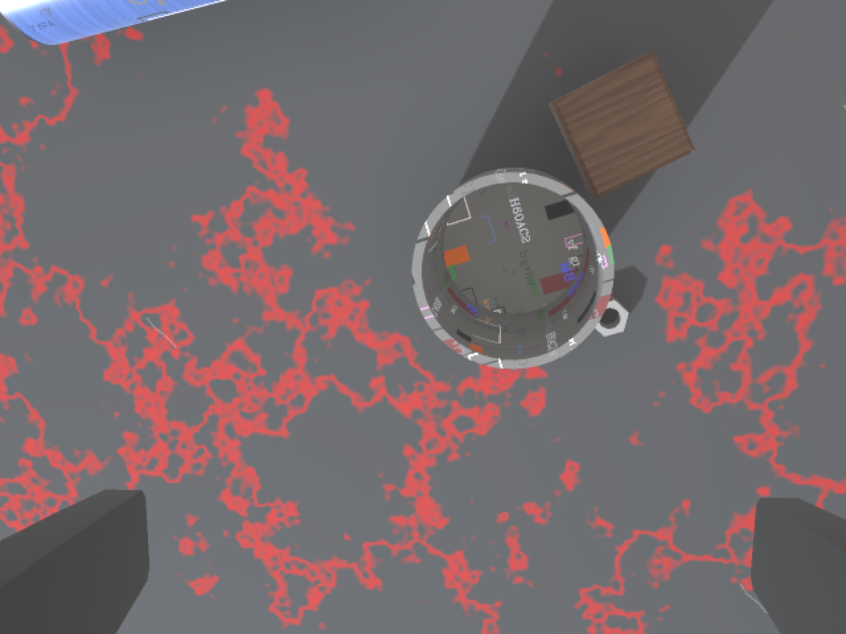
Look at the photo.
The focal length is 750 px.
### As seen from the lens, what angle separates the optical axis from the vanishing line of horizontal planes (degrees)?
73

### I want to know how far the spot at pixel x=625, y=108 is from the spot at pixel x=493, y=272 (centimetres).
7.7

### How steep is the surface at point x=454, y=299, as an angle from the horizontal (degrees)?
86

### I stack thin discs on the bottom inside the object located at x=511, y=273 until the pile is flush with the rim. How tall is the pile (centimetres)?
5.0

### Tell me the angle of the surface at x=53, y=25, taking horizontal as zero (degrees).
65

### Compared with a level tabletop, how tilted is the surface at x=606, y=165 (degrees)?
0

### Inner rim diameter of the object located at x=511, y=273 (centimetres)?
5.6

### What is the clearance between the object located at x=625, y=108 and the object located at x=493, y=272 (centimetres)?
0.3

